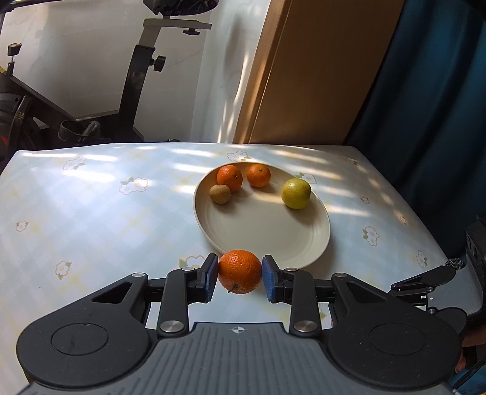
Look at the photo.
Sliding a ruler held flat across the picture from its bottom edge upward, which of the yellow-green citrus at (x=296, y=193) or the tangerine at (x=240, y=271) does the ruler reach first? the tangerine
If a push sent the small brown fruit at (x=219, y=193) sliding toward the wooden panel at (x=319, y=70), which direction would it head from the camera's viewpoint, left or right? right
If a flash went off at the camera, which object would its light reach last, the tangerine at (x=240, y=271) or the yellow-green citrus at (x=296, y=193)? the yellow-green citrus
